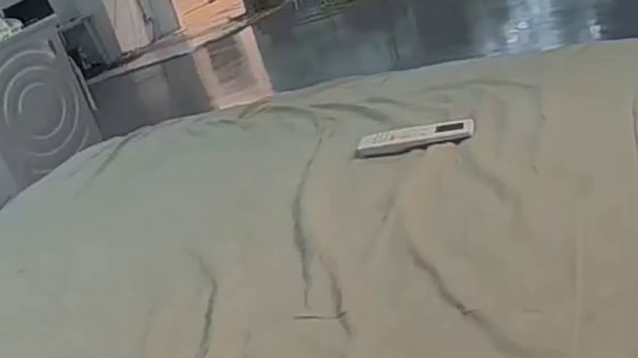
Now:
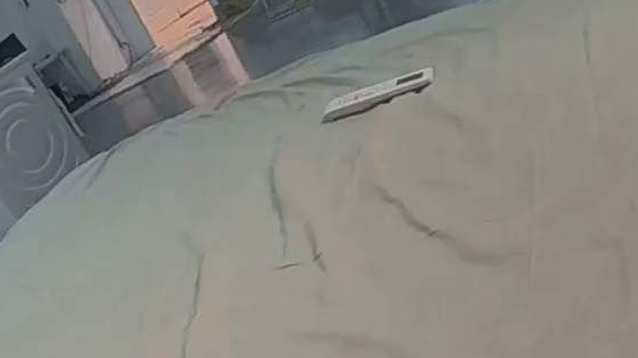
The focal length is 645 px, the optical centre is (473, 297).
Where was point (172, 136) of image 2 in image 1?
[192, 136]
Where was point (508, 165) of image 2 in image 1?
[550, 250]
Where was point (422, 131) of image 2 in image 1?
[460, 191]
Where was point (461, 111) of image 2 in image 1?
[502, 176]
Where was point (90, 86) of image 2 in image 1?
[109, 57]
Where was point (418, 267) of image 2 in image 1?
[450, 350]
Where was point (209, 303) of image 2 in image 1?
[220, 341]
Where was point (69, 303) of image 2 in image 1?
[68, 303]
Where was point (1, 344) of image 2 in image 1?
out of view
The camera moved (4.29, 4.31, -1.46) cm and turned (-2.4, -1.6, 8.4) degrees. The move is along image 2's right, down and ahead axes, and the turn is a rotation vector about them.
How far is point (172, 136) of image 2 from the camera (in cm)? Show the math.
Same point in image 1: (192, 136)
Lens distortion: too large to triangulate
Estimated depth ≈ 119.6 cm
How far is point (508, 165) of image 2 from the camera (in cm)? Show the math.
Same point in image 1: (550, 250)
Lens distortion: small
Without the rotation = (550, 250) rotated by (2.4, 1.6, -8.4) degrees = (559, 210)
Disparity in x = 559 - 508 = 51 px
Pixels from centre = 559 - 473 = 86 px
Depth = (focal length × move right - pixels from centre × move ahead) / disparity = (645 × 4.29 - 86 × (-1.46)) / 51 = (2767.05 - (-125.56)) / 51 = 2892.61 / 51 = 56.7 cm
